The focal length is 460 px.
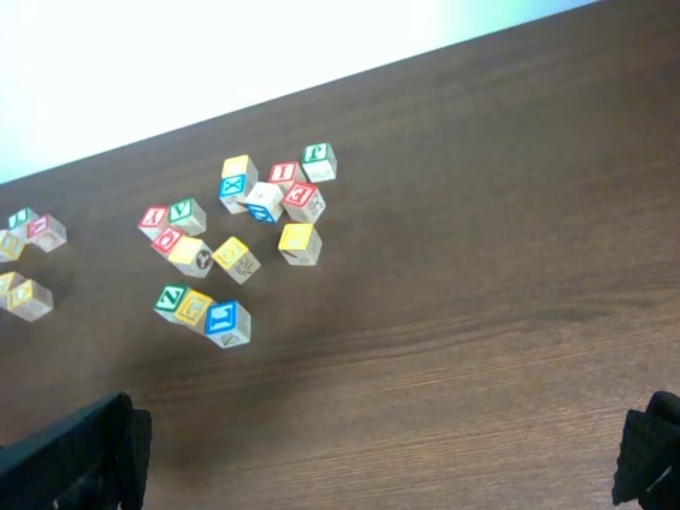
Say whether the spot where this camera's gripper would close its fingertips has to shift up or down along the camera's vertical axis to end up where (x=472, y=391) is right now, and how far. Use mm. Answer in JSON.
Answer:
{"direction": "down", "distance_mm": 71}

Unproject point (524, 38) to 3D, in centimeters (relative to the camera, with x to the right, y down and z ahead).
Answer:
(23.8, -27.7, 57.5)

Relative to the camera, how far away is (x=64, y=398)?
18.49 inches

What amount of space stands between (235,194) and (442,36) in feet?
1.146

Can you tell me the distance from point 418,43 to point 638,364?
0.477 meters

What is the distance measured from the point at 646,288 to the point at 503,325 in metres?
0.116

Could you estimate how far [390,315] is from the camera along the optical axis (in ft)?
1.346

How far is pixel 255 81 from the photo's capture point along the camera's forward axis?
2.096ft

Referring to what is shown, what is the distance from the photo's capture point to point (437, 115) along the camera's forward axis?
1.777 ft

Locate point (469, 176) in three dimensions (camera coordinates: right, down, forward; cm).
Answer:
(13.6, -8.2, 47.4)

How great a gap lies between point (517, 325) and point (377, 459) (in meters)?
0.154

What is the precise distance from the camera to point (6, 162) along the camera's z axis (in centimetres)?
71.7

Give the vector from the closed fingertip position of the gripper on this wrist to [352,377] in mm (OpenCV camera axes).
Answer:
(6, 69, 294)

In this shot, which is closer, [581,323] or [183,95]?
[581,323]

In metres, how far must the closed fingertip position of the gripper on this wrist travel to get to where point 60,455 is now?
0.052

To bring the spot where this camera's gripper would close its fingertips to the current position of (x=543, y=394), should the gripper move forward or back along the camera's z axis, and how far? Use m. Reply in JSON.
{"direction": "forward", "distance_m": 0.240}

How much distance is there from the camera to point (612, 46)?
0.521m

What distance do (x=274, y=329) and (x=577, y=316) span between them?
0.266 m

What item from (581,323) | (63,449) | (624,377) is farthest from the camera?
(581,323)

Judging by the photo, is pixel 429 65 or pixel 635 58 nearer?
pixel 635 58

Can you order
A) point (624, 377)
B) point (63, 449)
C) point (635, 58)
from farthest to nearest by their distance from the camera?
point (635, 58)
point (624, 377)
point (63, 449)

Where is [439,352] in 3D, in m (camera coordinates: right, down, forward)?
(0.083, 0.080, 0.378)

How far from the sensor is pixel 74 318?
530mm

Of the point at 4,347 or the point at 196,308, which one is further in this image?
the point at 4,347

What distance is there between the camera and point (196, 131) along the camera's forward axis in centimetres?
66.9

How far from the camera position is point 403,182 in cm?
49.6

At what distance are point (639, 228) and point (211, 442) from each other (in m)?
0.411
